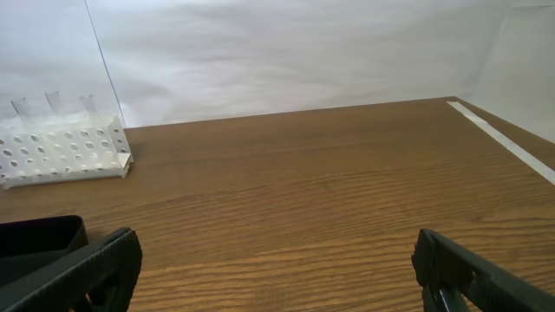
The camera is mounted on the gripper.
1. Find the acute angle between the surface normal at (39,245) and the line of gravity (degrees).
81°.
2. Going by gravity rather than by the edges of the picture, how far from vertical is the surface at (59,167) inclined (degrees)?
1°.
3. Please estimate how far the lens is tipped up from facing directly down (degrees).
59°.
